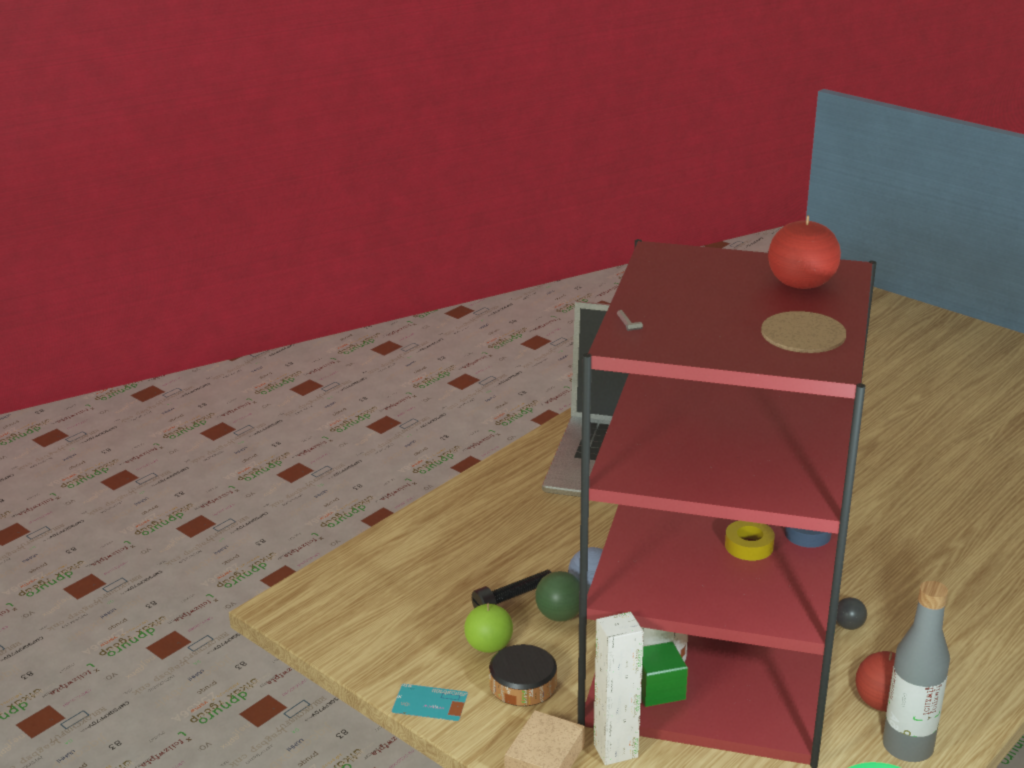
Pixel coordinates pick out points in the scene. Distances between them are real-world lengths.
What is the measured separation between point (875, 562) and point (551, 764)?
2.077 feet

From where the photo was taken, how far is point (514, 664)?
1801mm

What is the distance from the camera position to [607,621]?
64.10 inches

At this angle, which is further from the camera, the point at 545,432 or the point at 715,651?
the point at 545,432

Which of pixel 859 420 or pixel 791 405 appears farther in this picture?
pixel 791 405

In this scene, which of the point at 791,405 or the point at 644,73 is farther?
the point at 644,73

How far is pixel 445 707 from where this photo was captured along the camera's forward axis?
1.784 metres

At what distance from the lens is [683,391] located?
1768 millimetres

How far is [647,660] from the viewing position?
5.757 ft

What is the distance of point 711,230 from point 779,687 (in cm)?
321.8

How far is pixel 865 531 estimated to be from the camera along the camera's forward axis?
6.897ft

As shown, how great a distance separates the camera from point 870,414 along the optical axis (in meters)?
2.394

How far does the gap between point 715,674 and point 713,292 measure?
50.2cm

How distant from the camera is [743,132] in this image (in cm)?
474.2

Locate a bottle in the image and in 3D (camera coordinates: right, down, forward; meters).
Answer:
(919, 680), at (0.462, 0.336, 1.635)

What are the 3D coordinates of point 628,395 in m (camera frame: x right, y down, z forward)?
(0.142, 0.014, 1.761)

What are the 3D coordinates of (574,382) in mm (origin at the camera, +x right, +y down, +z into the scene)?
(102, -2, 2352)

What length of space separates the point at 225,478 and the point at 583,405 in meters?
2.270
